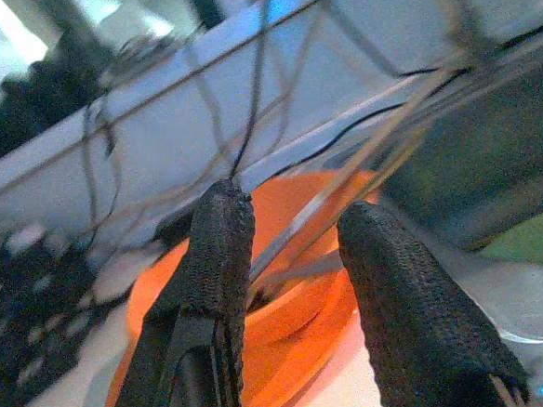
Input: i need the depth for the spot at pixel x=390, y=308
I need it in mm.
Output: roughly 71 mm
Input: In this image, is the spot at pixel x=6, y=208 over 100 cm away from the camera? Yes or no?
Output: no
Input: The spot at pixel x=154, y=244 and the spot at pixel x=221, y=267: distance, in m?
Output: roughly 0.542 m
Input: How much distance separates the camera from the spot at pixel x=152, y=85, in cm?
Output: roughly 52.9 cm
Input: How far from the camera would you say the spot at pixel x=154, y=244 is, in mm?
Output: roughly 581 mm
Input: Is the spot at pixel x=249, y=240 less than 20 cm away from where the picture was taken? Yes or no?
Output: yes
